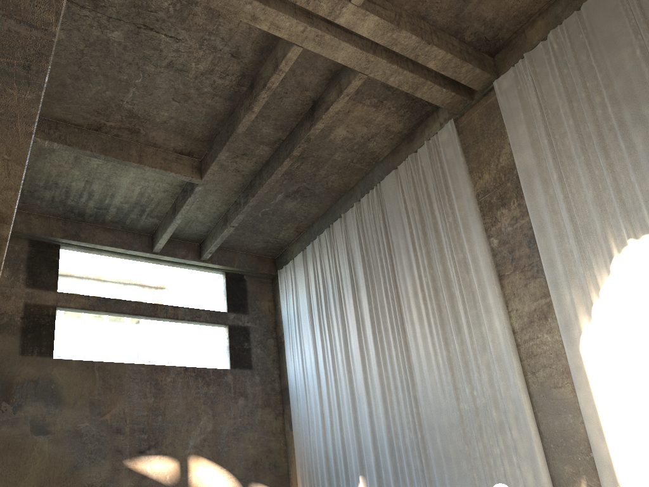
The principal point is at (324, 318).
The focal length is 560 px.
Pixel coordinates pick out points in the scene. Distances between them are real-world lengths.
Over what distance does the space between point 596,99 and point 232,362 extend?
36.8ft

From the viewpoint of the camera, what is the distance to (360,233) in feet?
46.1

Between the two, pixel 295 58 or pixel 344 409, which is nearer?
pixel 295 58

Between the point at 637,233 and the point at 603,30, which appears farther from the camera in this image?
the point at 603,30

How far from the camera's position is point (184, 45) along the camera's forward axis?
10.0m

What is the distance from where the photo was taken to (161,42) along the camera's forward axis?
32.5ft

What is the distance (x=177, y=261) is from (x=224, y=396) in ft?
13.7

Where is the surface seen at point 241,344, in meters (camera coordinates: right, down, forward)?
(-2.49, 0.75, 16.63)

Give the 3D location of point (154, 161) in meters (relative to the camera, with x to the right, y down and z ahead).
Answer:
(-3.77, -3.49, 12.34)

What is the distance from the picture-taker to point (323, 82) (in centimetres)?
1122

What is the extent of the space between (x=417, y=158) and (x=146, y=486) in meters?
10.1

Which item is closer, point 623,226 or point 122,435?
point 623,226

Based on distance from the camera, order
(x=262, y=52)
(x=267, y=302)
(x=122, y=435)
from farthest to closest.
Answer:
(x=267, y=302) > (x=122, y=435) > (x=262, y=52)

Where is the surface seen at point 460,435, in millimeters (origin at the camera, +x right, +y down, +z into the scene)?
(2587, 2227, 10597)

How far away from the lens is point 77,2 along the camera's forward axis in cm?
902

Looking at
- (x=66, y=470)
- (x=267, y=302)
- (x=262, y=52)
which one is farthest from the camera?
(x=267, y=302)

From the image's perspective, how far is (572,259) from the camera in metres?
9.08

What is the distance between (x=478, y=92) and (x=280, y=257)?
832 cm

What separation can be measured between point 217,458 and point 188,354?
28.4 m

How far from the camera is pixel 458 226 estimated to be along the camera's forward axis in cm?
1126

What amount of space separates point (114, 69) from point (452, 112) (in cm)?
682

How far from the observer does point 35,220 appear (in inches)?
560

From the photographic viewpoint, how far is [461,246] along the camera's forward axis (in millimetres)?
11095
